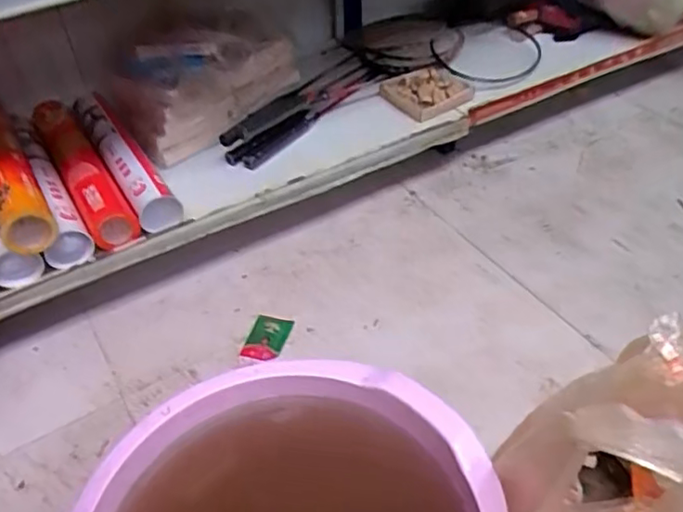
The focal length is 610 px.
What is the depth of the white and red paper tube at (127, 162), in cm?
93.5
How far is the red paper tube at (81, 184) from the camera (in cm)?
93.9
